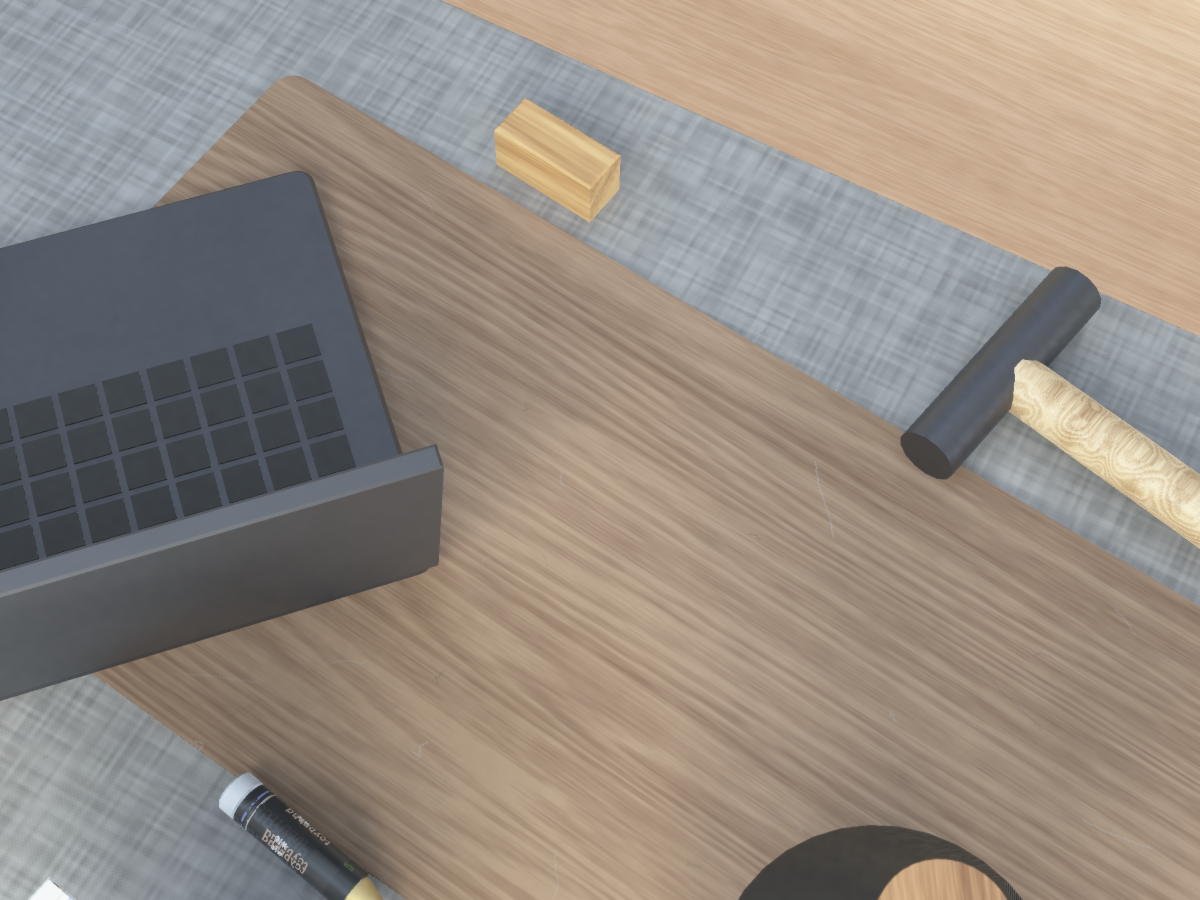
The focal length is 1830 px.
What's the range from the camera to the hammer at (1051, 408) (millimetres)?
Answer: ~767 millimetres
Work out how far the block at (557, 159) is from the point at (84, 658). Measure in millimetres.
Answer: ~301 millimetres
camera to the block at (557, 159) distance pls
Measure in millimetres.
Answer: ~818 millimetres
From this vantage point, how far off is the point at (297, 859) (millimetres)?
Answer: ~684 millimetres
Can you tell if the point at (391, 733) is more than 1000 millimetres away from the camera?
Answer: no
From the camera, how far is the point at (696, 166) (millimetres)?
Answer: ~853 millimetres
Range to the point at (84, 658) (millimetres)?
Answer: ~694 millimetres
